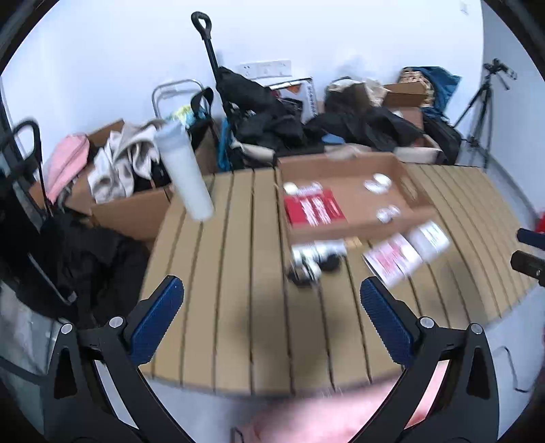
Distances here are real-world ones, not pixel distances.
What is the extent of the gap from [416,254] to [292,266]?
24.2 centimetres

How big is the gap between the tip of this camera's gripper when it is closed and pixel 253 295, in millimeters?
232

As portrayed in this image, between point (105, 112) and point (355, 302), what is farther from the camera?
point (105, 112)

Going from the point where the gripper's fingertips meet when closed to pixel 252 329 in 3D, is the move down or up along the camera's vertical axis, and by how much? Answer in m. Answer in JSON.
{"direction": "down", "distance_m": 0.142}

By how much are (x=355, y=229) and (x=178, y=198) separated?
447 millimetres

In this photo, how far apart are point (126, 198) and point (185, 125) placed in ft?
1.07

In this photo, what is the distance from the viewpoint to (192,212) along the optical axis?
1.457ft

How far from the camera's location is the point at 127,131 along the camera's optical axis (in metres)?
0.55

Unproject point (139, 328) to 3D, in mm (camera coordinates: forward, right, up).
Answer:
(61, -50, -42)

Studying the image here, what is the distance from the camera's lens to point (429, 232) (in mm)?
326

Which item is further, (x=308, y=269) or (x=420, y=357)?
(x=308, y=269)

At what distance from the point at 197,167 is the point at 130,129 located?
1.376ft

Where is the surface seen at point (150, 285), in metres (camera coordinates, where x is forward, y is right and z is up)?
(0.362, -0.245, -0.137)

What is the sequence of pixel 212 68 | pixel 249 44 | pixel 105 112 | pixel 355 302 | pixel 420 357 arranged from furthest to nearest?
pixel 105 112 > pixel 249 44 > pixel 212 68 > pixel 355 302 > pixel 420 357

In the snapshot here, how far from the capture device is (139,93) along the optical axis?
0.80 metres

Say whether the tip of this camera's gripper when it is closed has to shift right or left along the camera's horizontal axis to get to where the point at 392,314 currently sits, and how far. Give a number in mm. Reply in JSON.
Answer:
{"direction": "right", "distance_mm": 51}

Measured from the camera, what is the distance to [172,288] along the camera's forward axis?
9.2cm

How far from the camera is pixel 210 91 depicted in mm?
752

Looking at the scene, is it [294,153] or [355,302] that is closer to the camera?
[355,302]

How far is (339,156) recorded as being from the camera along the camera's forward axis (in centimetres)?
48.3

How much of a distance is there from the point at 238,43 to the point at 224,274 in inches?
37.69

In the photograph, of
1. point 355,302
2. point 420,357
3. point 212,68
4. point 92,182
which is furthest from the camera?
point 212,68

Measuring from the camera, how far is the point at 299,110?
0.86 m

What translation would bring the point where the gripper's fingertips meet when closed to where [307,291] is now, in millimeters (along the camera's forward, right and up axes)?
(203, 62, -89)

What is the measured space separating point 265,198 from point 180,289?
1.331 feet

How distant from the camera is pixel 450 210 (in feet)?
1.33

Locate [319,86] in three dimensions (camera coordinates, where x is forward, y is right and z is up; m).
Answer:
(0.849, 0.236, 0.633)
